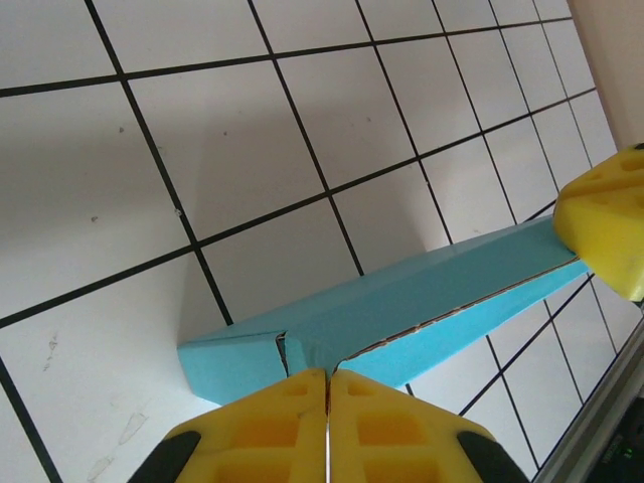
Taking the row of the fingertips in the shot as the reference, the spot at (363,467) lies below it.
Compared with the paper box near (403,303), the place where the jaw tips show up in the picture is lower.
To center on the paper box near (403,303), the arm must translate right.
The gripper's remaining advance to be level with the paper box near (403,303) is 2.9 centimeters.
